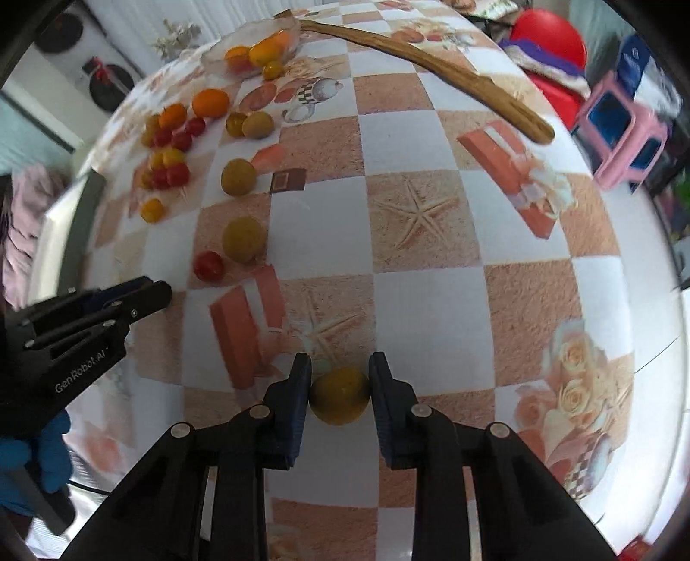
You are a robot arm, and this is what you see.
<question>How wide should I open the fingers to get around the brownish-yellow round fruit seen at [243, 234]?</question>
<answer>27 mm</answer>
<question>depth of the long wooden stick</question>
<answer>146 mm</answer>
